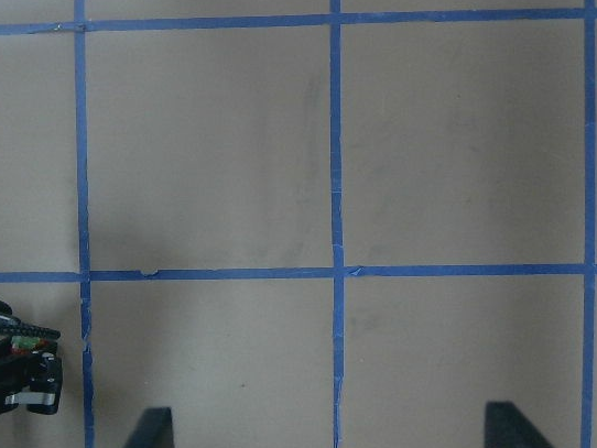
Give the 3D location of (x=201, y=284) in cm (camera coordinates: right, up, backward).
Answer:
(-9.4, -5.8, -48.8)

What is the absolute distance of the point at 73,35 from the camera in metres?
0.48

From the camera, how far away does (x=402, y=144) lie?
0.48m

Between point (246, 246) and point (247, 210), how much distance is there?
34 mm

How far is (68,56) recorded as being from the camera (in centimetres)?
48.4

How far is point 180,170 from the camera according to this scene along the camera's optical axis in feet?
1.59

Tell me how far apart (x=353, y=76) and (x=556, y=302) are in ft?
0.94

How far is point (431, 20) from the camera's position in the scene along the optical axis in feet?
1.58

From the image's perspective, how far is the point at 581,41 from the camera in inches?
18.95

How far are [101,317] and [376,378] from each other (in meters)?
0.27

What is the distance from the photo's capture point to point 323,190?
486 millimetres

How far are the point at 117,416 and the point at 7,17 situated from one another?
39.9cm

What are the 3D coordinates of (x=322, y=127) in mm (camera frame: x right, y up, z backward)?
(22, 91, -485)

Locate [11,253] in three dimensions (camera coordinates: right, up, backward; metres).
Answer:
(-0.278, -0.029, -0.488)

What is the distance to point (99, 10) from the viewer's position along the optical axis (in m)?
0.48

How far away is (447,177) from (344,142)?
0.337ft

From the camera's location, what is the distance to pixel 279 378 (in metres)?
0.49

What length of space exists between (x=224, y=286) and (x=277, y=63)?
218 mm
